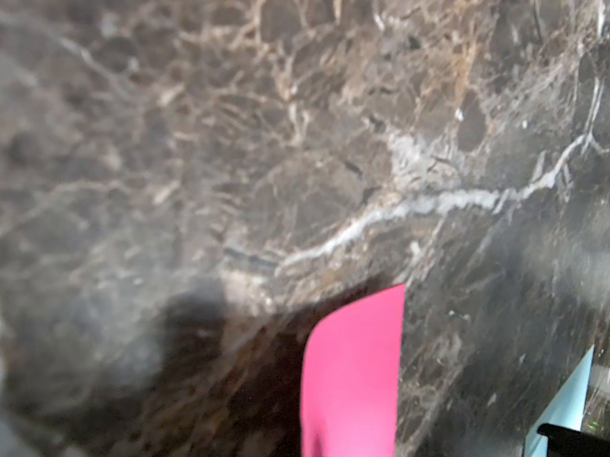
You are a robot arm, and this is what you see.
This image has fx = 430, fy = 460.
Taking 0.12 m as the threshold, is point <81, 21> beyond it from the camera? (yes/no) No.
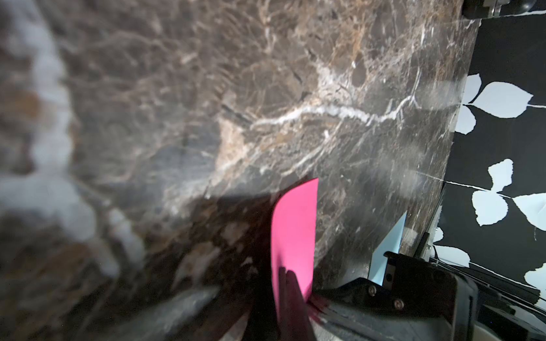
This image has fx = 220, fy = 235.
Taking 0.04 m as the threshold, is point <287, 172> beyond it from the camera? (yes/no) Yes.
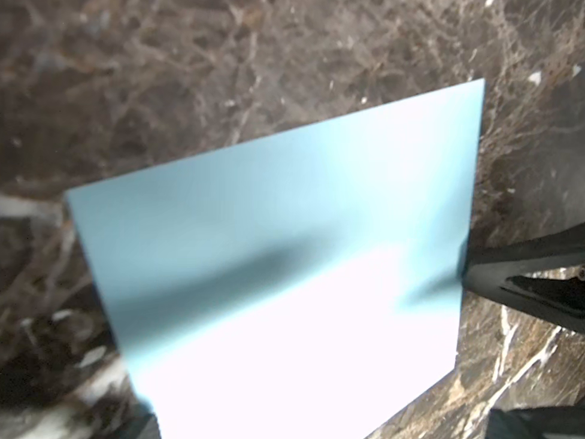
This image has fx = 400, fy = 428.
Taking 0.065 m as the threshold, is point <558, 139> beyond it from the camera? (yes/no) Yes.
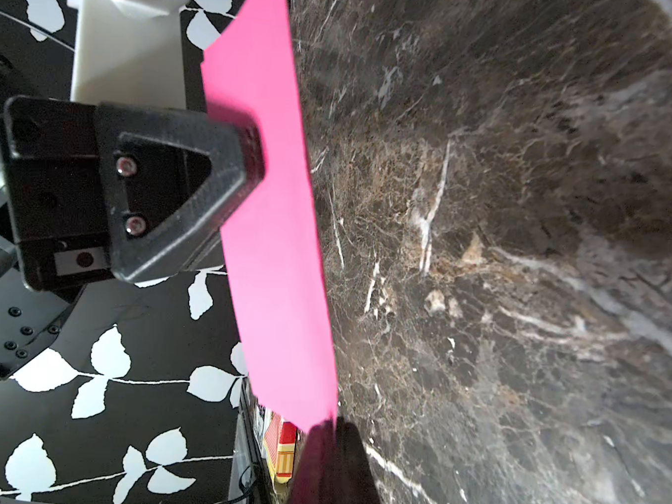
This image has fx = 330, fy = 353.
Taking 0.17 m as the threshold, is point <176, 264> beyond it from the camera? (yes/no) No.
